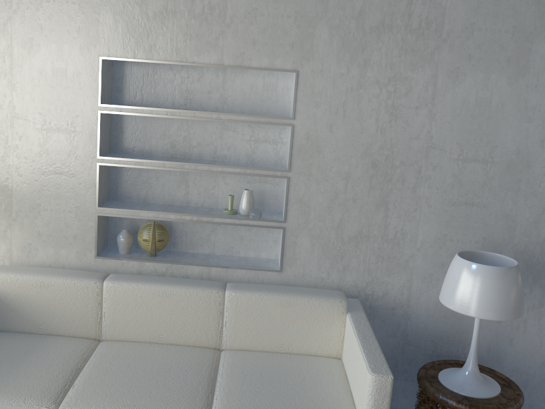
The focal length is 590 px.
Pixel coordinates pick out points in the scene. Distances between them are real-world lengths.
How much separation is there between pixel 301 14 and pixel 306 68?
0.81ft

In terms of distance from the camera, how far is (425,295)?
118 inches

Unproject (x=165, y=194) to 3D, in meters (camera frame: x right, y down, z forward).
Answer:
(-0.56, -0.05, 3.09)

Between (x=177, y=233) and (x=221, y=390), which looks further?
(x=177, y=233)

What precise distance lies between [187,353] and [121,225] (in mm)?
829

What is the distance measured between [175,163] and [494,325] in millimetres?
1779

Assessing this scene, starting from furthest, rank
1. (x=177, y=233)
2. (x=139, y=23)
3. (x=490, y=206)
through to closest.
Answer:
(x=177, y=233), (x=490, y=206), (x=139, y=23)

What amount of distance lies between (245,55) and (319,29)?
0.36 m

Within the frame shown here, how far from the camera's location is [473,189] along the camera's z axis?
2.88 meters

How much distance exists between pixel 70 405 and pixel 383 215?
1628mm

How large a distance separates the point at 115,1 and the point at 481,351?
247 cm

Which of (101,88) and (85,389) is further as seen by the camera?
(101,88)

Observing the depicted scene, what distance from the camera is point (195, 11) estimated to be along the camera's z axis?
270 centimetres

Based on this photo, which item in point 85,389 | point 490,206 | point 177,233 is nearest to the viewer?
point 85,389

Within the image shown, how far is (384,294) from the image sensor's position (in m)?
2.98

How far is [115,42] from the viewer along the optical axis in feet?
8.94

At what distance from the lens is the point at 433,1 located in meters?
2.71

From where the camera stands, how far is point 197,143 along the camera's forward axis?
3037 mm

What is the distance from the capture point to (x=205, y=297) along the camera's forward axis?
2724 millimetres

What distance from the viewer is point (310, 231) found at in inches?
115

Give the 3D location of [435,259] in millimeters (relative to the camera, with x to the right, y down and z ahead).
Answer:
(798, 271, 2950)

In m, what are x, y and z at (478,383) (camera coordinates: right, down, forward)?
(0.90, 0.78, 2.64)

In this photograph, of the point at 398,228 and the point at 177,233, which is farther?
the point at 177,233
